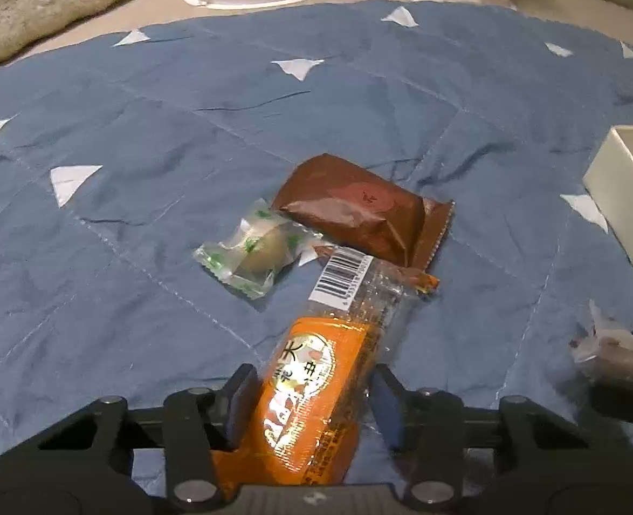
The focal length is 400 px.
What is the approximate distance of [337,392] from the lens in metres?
0.13

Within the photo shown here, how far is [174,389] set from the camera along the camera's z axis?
0.529 ft

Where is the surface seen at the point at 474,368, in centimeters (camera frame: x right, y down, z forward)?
(7.4, 5.1, 17.3)

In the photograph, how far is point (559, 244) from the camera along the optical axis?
0.21 metres

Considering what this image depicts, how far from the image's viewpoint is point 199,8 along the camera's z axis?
1.374 feet

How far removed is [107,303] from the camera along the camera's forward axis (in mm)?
181

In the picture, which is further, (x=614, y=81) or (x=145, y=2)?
(x=145, y=2)

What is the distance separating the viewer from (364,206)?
0.20m

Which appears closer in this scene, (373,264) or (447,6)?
(373,264)

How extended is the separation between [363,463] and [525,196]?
0.604 feet

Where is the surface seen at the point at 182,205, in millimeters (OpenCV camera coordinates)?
(-75, -30, 217)

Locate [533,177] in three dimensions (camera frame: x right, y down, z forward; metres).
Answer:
(0.143, -0.054, 0.235)

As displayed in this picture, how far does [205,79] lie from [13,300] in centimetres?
21.0

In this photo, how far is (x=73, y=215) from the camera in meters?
0.21

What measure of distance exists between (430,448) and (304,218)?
5.91 inches

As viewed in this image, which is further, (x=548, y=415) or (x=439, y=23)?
(x=439, y=23)

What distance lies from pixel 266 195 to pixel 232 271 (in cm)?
5.4

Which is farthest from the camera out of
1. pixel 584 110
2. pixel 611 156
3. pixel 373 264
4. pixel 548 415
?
pixel 584 110

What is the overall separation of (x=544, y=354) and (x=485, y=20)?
34.6cm

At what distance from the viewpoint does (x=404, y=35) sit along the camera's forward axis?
32.2 cm

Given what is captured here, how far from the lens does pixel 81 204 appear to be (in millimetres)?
211

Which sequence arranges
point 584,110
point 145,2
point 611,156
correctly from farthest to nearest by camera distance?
1. point 145,2
2. point 584,110
3. point 611,156

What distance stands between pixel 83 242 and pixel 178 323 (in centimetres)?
7.9
